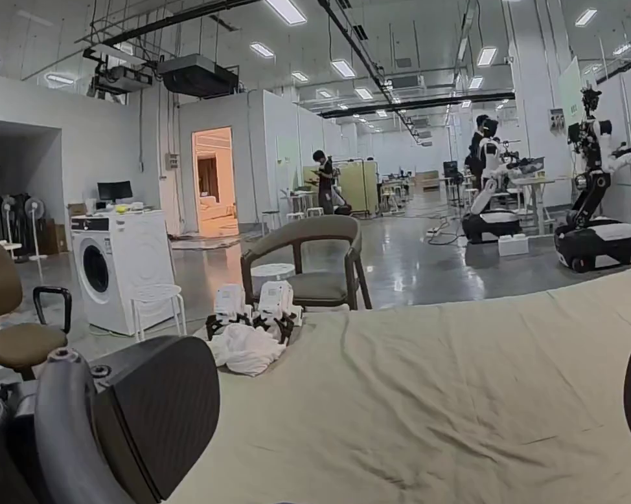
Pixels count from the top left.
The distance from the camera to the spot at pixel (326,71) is 25.6 feet.
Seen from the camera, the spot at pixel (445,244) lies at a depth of 14.9 feet.
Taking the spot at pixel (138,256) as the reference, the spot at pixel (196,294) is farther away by 4.1 feet.
